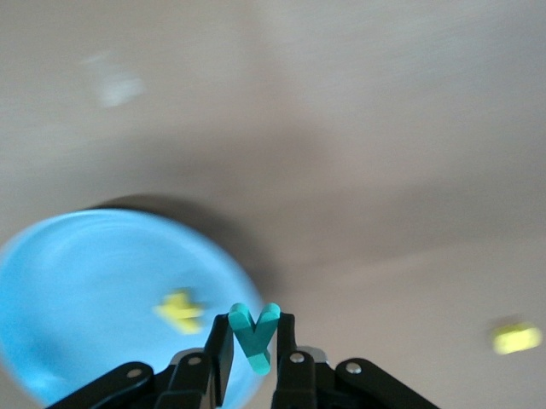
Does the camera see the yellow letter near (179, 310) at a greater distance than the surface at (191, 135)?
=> Yes.
